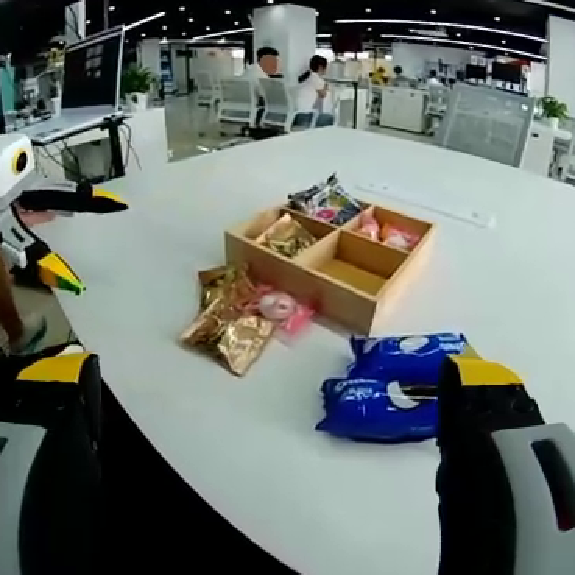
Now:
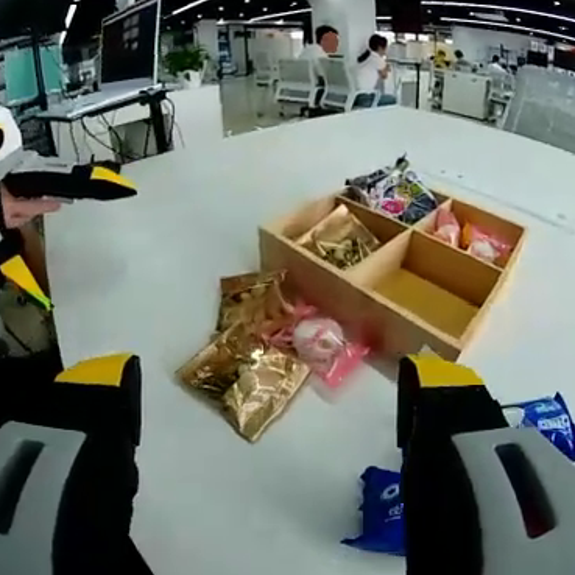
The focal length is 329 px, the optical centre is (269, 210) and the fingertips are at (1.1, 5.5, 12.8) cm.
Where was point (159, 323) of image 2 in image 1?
[154, 306]
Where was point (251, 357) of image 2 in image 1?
[231, 321]
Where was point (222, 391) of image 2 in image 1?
[214, 345]
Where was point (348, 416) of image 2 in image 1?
[304, 353]
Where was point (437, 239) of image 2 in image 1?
[360, 235]
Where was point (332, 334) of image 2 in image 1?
[286, 301]
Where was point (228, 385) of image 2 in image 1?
[217, 341]
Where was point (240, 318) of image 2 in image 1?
[219, 297]
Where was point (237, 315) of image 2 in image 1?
[216, 295]
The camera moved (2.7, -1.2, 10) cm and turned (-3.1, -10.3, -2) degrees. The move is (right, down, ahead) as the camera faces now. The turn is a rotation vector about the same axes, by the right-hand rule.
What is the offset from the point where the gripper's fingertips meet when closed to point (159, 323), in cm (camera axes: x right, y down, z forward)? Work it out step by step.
Match in image 1: (154, 306)
Lens distortion: large, but it has little effect on this depth
Without the rotation = (154, 306) rotated by (3.1, 10.3, 2) degrees = (215, 280)
Disparity in x = 215 - 159 = 56 px
Pixels from centre = 215 - 269 = -54 px
Depth = (focal length · move right - pixels from centre · move ahead) / disparity = (329 · 2.7 - (-54) · 10) / 56 = (888.3 - (-540)) / 56 = 1428.3 / 56 = 25.5 cm
Right of the camera ≈ -9.2 cm
Down from the camera ≈ 9.5 cm
From the fingertips = (right, down, depth) - fingertips = (-9.2, 9.5, 25.5) - (1.1, 5.5, 12.8) = (-10.3, 4.0, 12.7) cm
Between the fingers? no
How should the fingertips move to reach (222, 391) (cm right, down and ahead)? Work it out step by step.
Match in image 1: (214, 345)
Lens distortion: too large to triangulate
Depth by eye ≈ 18.7 cm
Right of the camera ≈ -3.0 cm
Down from the camera ≈ 11.6 cm
From the fingertips = (right, down, depth) - fingertips = (-3.0, 11.6, 18.7) - (1.1, 5.5, 12.8) = (-4.1, 6.1, 5.9) cm
Between the fingers? no
